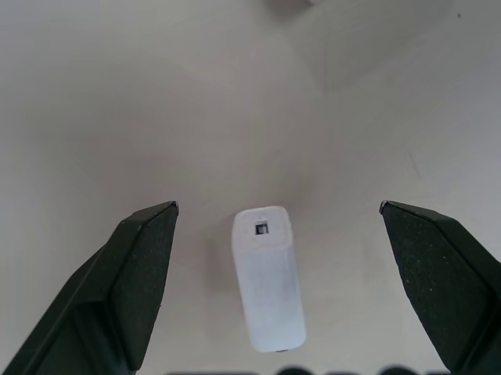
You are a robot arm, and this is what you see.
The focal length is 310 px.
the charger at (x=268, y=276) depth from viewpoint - 112 millimetres
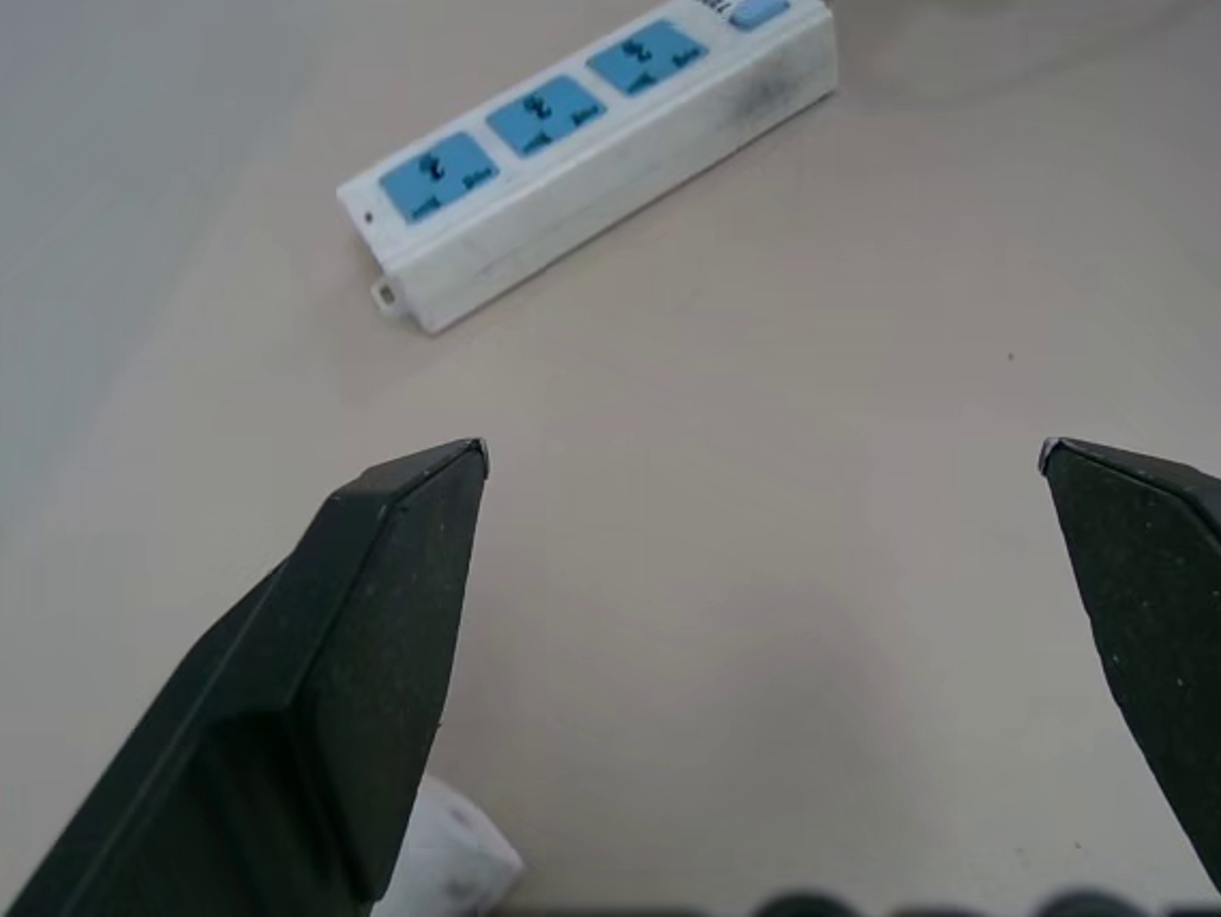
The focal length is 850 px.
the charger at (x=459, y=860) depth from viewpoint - 165 millimetres
